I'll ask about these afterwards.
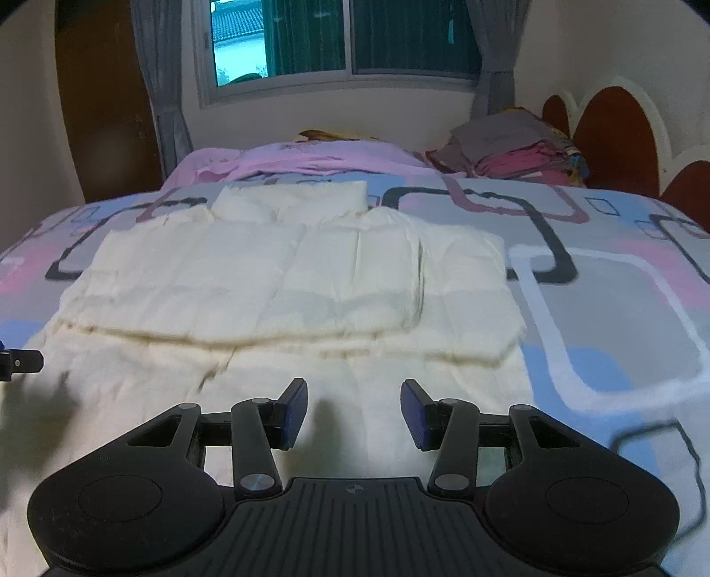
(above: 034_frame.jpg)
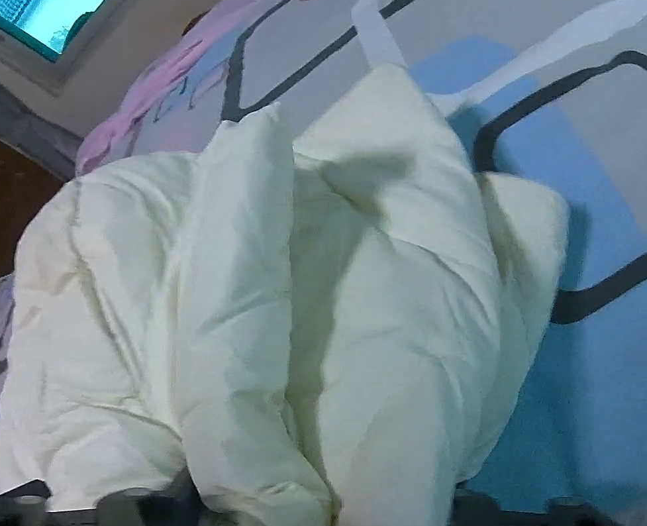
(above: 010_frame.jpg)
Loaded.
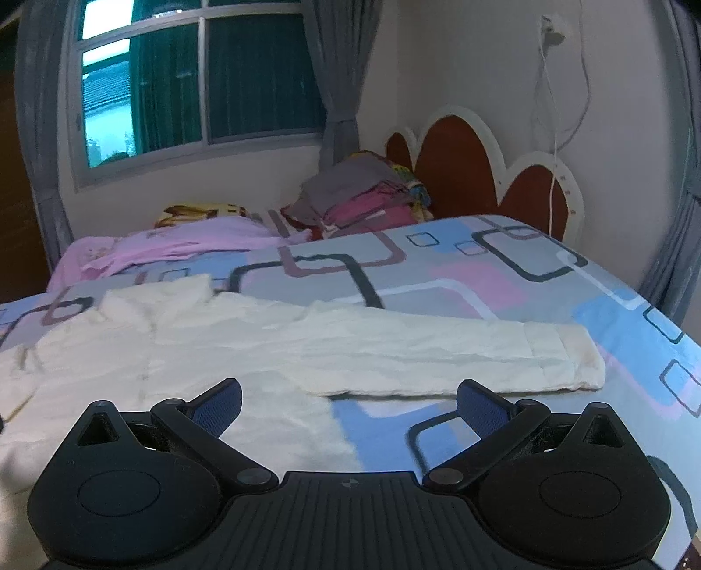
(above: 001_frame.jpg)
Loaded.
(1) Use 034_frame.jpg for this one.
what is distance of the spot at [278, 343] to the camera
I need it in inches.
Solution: Close to 9.3 inches.
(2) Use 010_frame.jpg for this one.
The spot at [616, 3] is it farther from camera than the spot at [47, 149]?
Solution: no
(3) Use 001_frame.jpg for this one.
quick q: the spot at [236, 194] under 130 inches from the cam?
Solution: yes
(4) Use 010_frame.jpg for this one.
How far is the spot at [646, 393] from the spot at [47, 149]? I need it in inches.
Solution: Just about 87.9 inches.
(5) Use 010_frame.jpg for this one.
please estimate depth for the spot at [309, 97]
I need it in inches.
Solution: Depth: 14.0 inches.
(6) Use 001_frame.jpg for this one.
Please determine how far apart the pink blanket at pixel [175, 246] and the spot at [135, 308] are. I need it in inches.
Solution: Somewhere around 15.0 inches.
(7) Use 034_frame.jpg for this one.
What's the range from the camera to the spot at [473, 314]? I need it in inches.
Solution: 9.3 inches or so.
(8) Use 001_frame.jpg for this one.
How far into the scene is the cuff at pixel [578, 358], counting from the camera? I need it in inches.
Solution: Around 14.4 inches.
